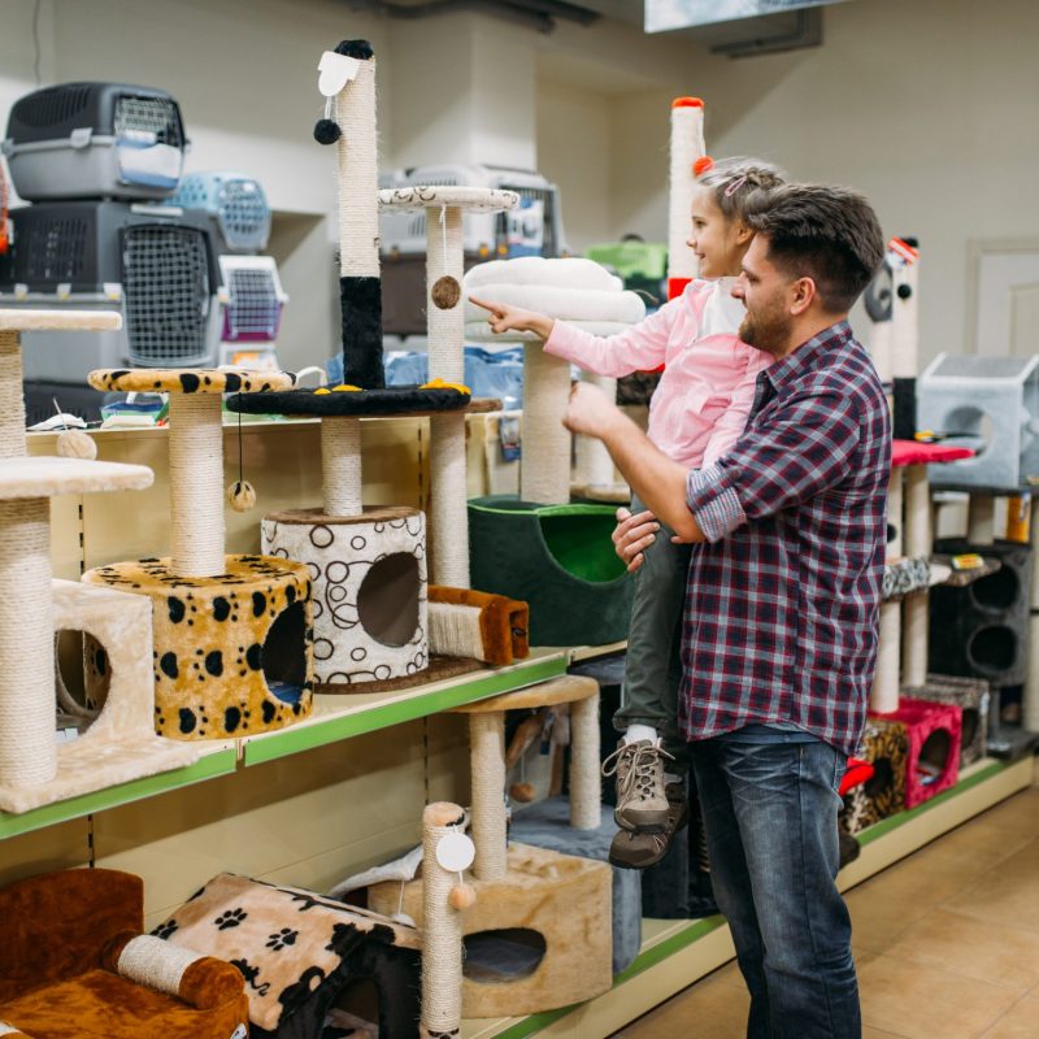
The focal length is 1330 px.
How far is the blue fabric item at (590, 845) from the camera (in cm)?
241.6
